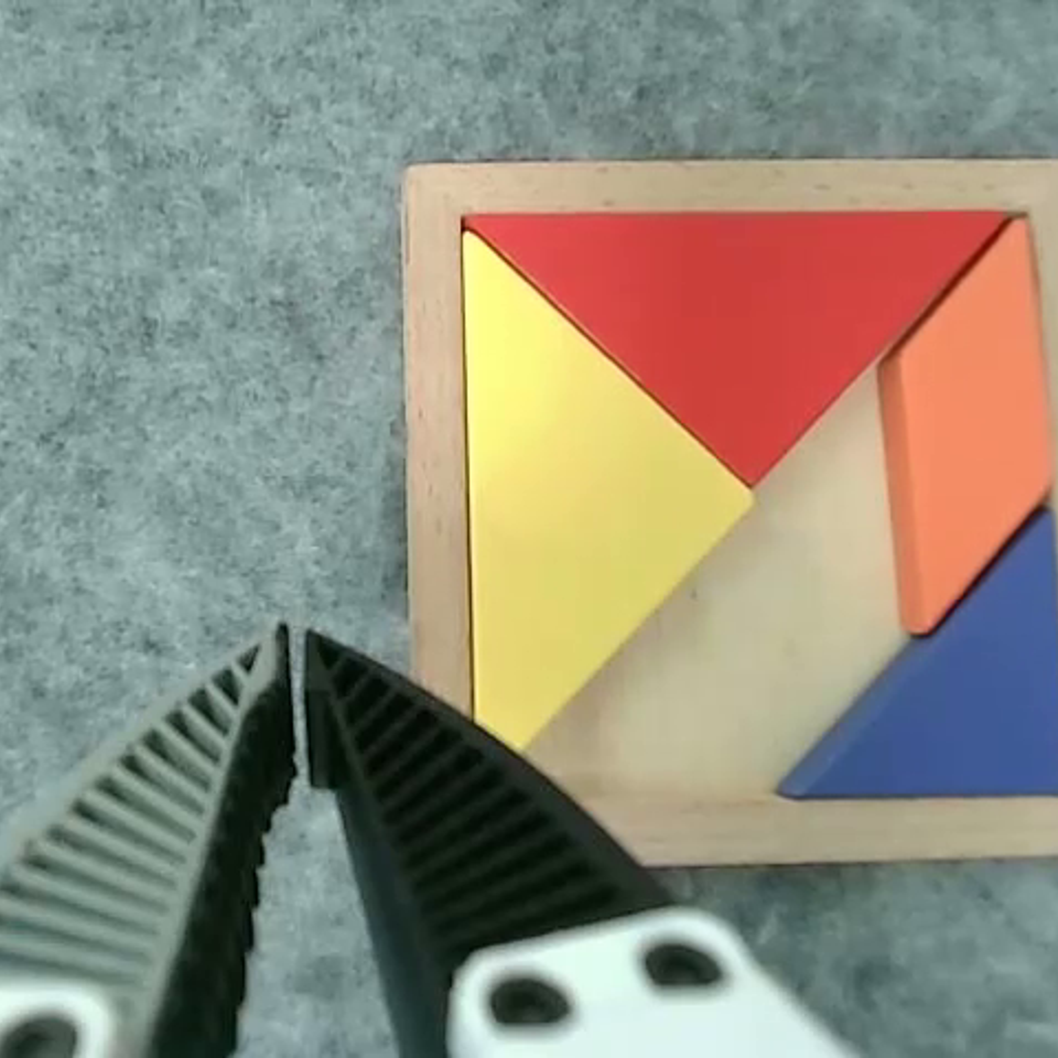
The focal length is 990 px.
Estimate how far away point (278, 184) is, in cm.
18.5
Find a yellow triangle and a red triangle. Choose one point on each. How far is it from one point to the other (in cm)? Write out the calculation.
Yellow triangle: at (598, 501), depth ≈ 16.9 cm
Red triangle: at (743, 318), depth ≈ 17.2 cm
Gap in the image plane ≈ 4.1 cm
Depth gap = 17.2 - 16.9 = 0.3 cm
Distance = √(gap in the image plane² + depth gap²) = √(4.1² + 0.3²) = 4.1 cm
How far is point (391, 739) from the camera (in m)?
0.10
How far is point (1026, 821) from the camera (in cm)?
16.8
